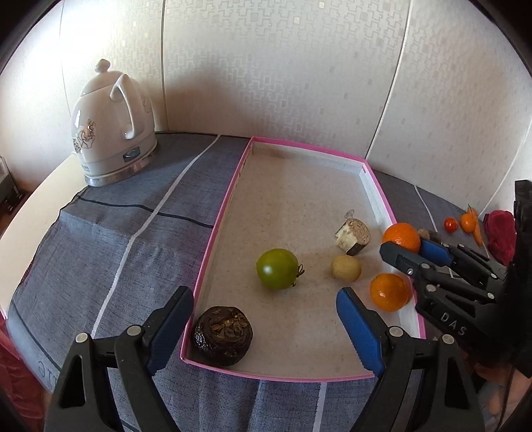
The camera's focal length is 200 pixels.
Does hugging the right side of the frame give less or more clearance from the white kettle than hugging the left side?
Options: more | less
more
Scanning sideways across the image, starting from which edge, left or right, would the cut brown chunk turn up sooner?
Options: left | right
right
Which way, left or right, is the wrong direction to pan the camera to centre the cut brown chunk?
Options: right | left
left
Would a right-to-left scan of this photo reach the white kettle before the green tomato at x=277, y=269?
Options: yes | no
no
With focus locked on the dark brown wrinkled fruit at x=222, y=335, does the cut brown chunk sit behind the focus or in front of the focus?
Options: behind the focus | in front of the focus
behind the focus
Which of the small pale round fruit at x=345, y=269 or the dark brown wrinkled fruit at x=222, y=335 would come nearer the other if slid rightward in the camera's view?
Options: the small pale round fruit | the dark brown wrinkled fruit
the dark brown wrinkled fruit
